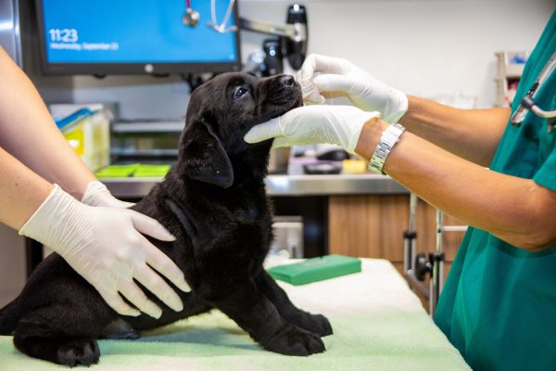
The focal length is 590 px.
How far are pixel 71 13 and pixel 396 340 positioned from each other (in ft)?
6.64

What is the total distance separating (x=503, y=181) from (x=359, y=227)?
4.45 feet

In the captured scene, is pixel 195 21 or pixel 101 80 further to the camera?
pixel 101 80

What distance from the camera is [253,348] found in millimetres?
1069

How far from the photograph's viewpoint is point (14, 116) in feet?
4.02

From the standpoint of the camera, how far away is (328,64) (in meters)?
1.42

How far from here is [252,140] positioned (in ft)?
3.61

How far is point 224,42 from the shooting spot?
254cm

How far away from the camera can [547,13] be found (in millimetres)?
2607

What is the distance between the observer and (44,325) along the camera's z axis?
39.4 inches

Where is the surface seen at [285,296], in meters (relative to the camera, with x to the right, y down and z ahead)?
(0.02, 0.22, 1.17)

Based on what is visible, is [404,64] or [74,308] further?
[404,64]

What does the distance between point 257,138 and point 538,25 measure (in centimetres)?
206

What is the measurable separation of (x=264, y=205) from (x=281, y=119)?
0.61 ft

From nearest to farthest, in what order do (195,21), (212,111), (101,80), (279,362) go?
(279,362), (212,111), (195,21), (101,80)

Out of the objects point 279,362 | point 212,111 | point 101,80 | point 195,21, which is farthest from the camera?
point 101,80

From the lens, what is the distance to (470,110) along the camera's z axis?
1.34 metres

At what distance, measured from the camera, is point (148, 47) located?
8.28 ft

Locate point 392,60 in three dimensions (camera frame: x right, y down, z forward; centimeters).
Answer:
(53, -58, 272)

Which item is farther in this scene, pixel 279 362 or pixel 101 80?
pixel 101 80

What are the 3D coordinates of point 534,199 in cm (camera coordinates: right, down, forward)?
(38, 2, 87)

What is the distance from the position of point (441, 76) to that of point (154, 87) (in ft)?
4.44

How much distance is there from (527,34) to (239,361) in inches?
90.5
